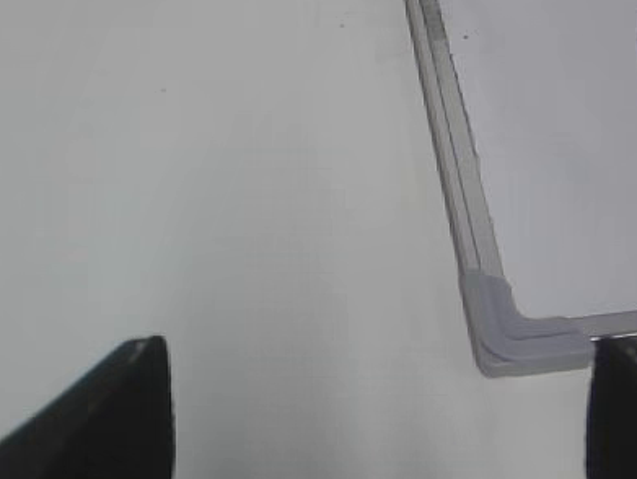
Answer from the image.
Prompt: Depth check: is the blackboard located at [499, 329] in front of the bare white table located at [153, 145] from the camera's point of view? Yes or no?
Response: yes

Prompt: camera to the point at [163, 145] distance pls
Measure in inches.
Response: 18.0 in

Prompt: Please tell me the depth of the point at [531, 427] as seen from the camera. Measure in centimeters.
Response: 34.6 cm

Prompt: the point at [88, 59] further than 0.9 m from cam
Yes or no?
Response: no

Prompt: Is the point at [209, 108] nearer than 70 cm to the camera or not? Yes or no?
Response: yes

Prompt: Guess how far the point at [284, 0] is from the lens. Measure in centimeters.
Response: 51.2 cm

